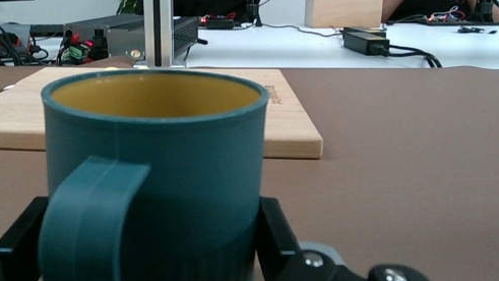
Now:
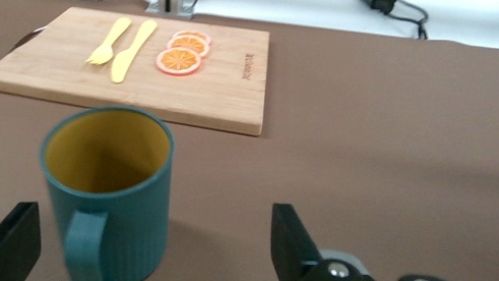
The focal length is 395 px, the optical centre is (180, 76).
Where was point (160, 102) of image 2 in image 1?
hidden
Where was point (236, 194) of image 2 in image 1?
[329, 224]
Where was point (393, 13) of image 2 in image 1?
[390, 56]
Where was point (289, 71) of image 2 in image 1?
[318, 100]
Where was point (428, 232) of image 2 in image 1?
out of view
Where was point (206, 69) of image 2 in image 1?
hidden
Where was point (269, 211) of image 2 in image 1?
[391, 239]
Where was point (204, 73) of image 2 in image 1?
hidden
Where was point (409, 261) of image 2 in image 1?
out of view
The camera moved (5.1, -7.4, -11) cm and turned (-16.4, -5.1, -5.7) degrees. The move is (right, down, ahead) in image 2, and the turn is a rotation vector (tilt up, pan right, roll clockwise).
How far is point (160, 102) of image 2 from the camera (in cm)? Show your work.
Same point in image 1: hidden, so can't triangulate
Depth ≈ 42.8 cm
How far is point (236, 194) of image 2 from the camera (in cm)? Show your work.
Same point in image 1: (329, 224)
Lens distortion: small
With the camera's turn undone = (329, 224) rotated by (16.4, 5.1, 5.7) degrees = (349, 123)
Shift in x = 349 - 236 = 113 px
Pixels from centre = 349 - 180 = 169 px
Depth = (focal length × move right - pixels from centre × move ahead) / shift = (395 × 5.1 - 169 × (-11)) / 113 = (2014.5 - (-1859)) / 113 = 3873.5 / 113 = 34.3 cm
